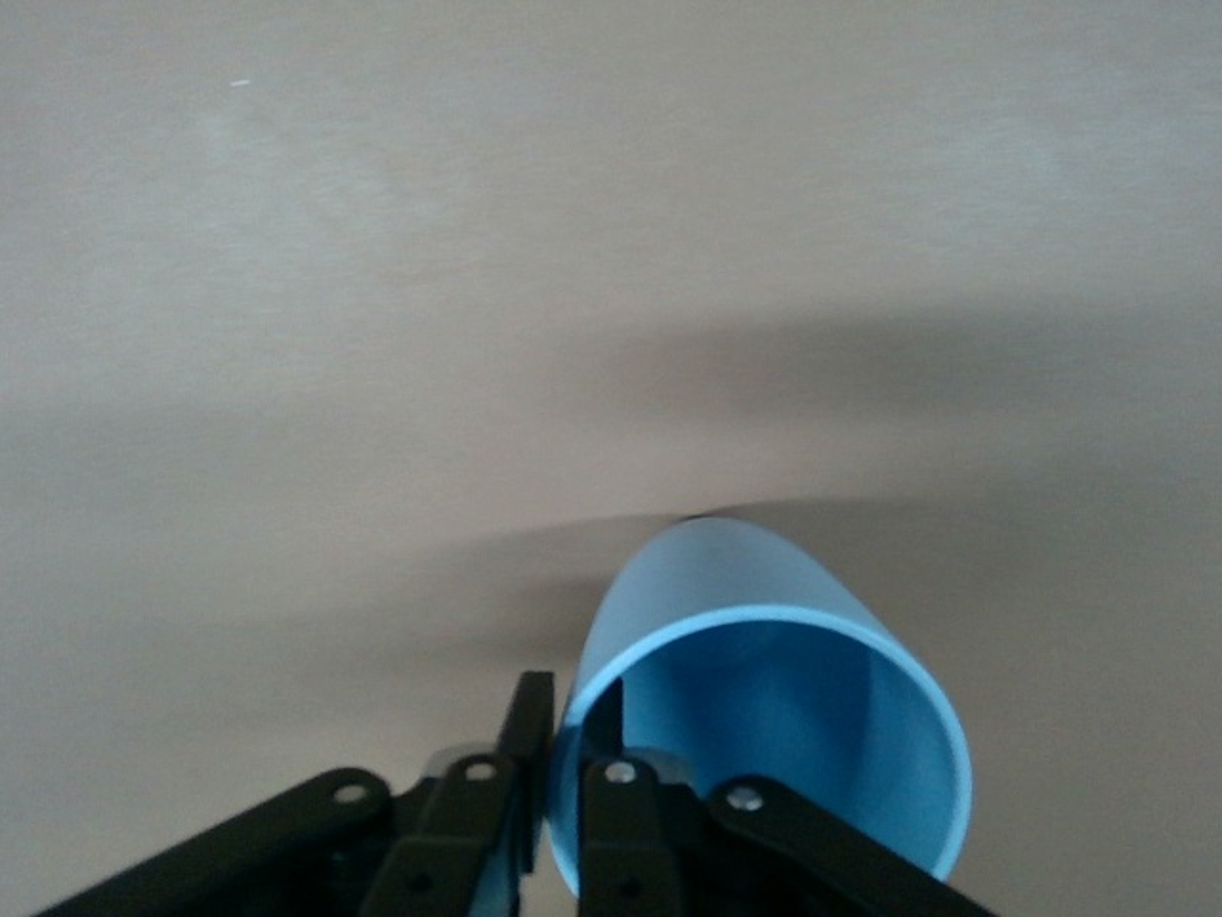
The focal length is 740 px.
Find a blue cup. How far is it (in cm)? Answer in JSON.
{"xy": [757, 669], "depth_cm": 23.3}
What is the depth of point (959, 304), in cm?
22.0
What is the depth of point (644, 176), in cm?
21.1
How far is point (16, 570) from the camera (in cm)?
24.0
